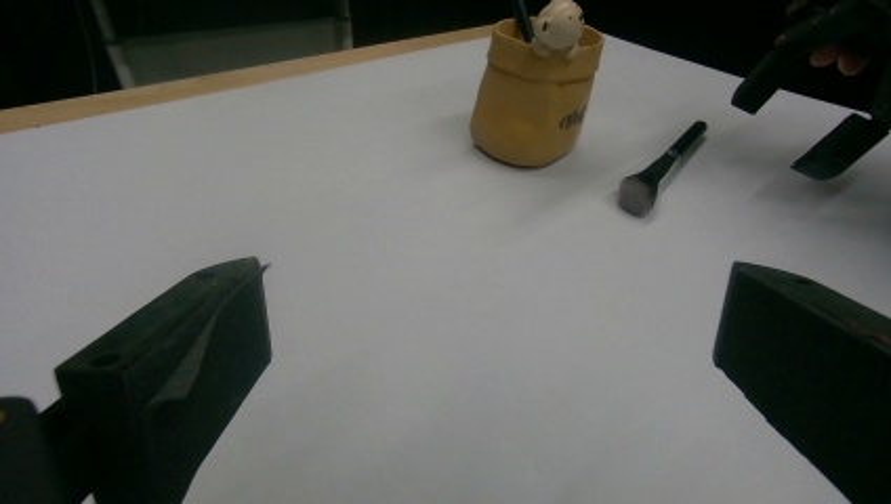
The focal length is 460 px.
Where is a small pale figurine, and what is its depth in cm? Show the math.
Pixel: (557, 26)
Edge pixels: (533, 26), (584, 30)
Span in pixels = sqrt((584 - 533)^2 + (30 - 26)^2) = 51 px
Real span: about 2.9 cm
Distance from the camera = focal length * real span / span in pixels = 460 * 2.9 / 51 = 26.2 cm
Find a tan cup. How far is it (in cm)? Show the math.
Pixel: (532, 95)
Edge pixels: (481, 79), (587, 105)
Span in pixels = sqrt((587 - 481)^2 + (105 - 79)^2) = 109 px
Real span: about 7.2 cm
Distance from the camera = focal length * real span / span in pixels = 460 * 7.2 / 109 = 30.4 cm
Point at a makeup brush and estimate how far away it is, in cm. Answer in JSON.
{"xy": [639, 190], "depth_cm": 27.4}
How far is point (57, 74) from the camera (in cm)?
133.8
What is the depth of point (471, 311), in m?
0.21
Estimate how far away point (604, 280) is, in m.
0.23
